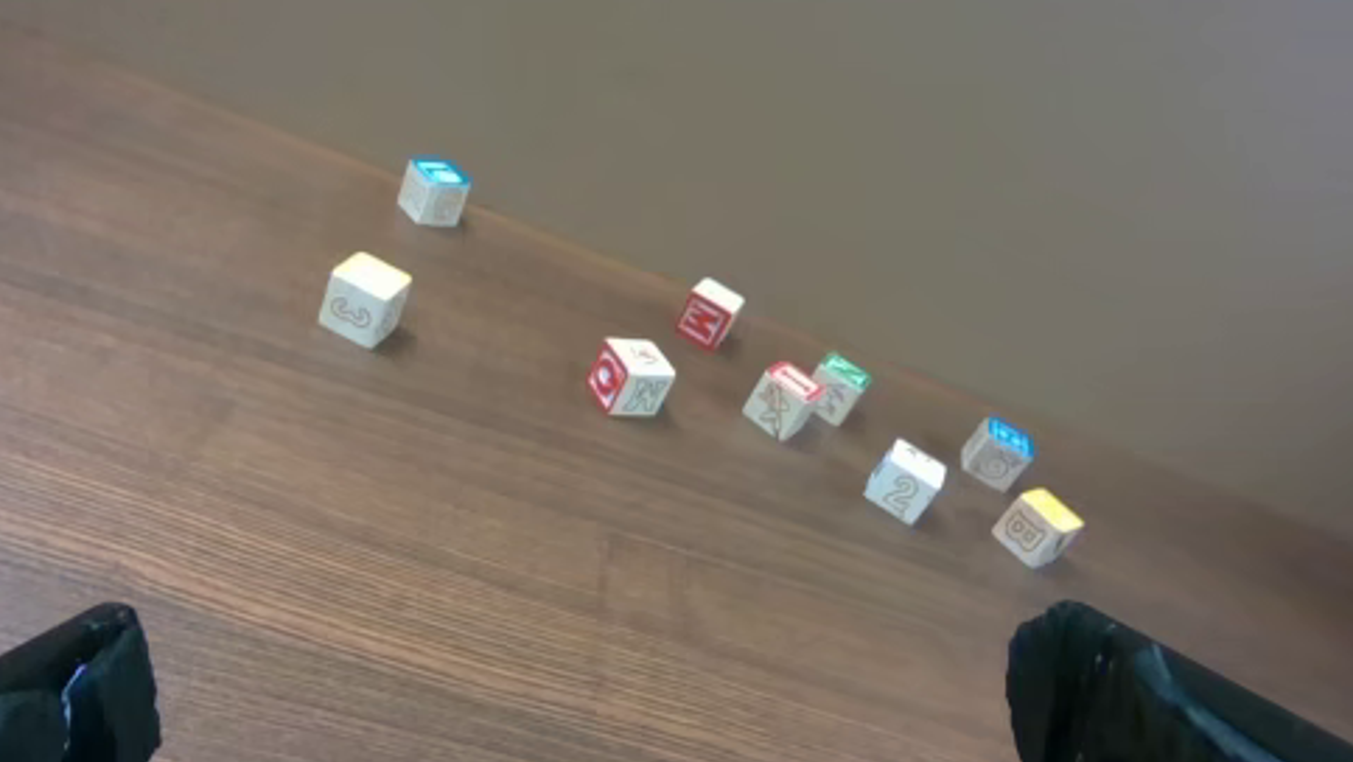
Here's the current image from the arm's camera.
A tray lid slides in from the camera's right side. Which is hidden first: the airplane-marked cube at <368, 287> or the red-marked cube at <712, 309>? the red-marked cube
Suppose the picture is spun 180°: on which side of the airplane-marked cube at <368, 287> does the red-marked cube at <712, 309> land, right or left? left
